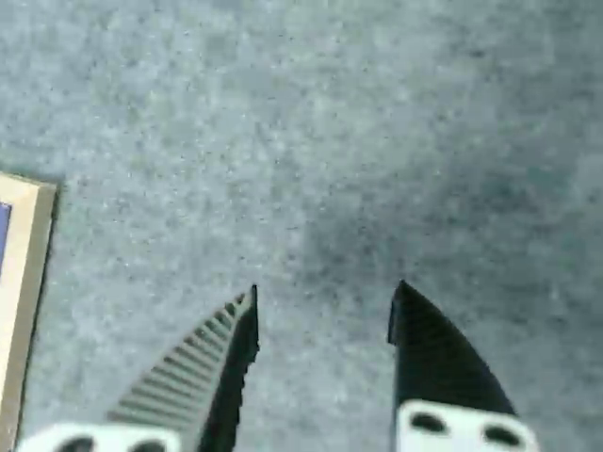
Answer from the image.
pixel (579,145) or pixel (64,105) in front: Pixel (579,145)
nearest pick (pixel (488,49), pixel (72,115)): Pixel (488,49)
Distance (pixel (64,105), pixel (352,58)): 114 millimeters
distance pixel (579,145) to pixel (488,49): 42 millimeters
